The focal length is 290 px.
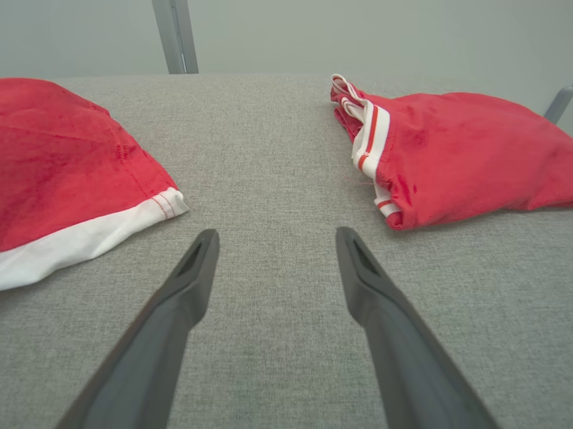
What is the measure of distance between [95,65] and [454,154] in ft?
2.633

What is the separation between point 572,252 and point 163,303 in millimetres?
250

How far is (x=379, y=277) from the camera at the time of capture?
0.275 feet

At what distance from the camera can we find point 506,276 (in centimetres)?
18.1

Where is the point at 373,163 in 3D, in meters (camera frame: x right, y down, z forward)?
(0.057, -0.033, 0.196)

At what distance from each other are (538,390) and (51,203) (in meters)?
0.282

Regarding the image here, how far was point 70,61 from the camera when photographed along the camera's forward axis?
0.655 m

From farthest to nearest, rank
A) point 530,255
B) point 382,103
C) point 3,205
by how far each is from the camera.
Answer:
point 382,103 > point 530,255 > point 3,205

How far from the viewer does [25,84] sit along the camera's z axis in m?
0.183

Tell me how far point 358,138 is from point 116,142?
0.180m

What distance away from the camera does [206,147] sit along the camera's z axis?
0.249 metres

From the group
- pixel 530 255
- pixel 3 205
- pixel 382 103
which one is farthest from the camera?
pixel 382 103

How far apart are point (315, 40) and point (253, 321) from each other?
27.46 inches

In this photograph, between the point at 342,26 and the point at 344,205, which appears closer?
the point at 344,205

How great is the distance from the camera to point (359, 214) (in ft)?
0.671

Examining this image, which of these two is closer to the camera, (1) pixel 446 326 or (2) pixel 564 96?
(1) pixel 446 326

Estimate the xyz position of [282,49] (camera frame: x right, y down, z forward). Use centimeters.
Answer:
(-0.8, -38.6, 68.7)

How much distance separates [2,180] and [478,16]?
870 millimetres

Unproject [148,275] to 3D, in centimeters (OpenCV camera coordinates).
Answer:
(-8.0, 3.6, 16.6)

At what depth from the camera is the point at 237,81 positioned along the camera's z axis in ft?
1.208

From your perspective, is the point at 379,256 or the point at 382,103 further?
the point at 382,103

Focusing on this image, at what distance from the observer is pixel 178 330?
0.073 metres

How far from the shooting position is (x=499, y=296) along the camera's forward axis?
6.78 inches
